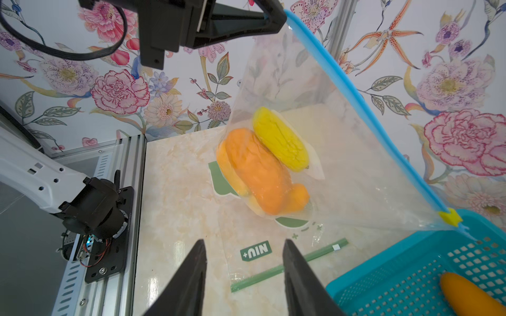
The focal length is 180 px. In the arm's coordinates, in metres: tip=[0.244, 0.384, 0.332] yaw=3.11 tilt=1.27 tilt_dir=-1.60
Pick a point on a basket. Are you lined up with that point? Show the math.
Basket: pixel (410, 273)
Spot straight below the gripper: below the picture
Error right in the picture: about 0.322 m
Error up in the picture: about 0.065 m
Picture right, in the arm's axes = (cos(yaw), sin(yaw)) = (cos(3.11), sin(3.11)) = (-1.000, 0.032)
Picture up, in the arm's axes = (-sin(yaw), cos(yaw)) = (-0.032, -1.000)
Move = error right * picture right + error up * picture up = 0.322 * (-1.000, 0.032) + 0.065 * (-0.032, -1.000) = (-0.324, -0.055) m
Goal = tip + move = (0.244, 0.384) + (-0.324, -0.055) = (-0.080, 0.329) m
Distance to move = sqrt((-0.324)^2 + (-0.055)^2) = 0.329 m
Lined up (within 0.02 m)? 0.329 >= 0.02, so no
